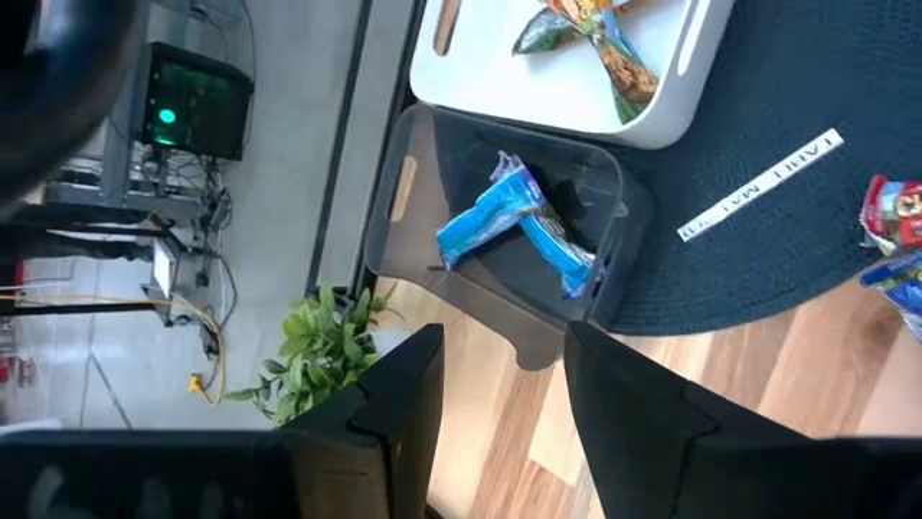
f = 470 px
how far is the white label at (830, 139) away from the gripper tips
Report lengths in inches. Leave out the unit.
10.1

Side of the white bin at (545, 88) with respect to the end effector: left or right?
right

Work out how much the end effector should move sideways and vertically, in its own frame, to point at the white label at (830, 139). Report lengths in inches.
7.5 to the right, 1.3 up

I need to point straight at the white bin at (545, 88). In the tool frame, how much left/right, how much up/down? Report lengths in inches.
2.1 to the right, 2.4 up

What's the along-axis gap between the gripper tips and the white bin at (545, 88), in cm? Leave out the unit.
29.7

